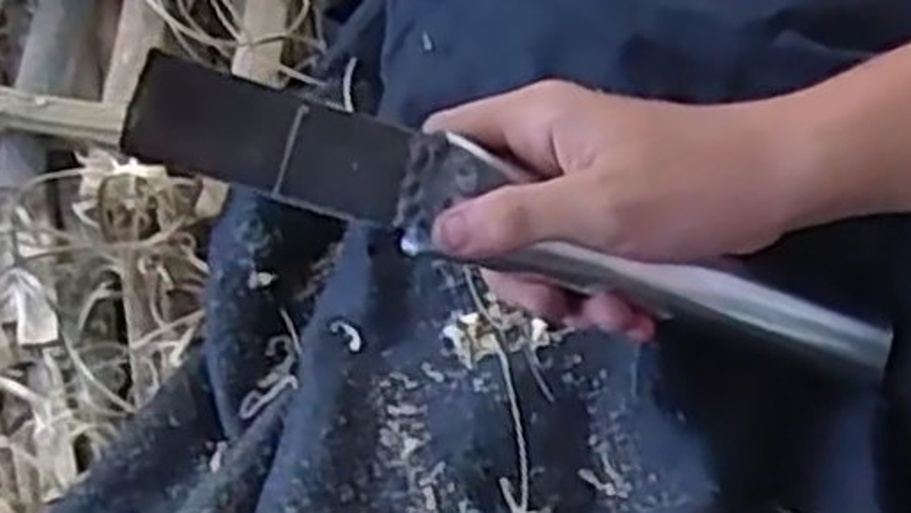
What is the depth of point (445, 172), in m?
0.406
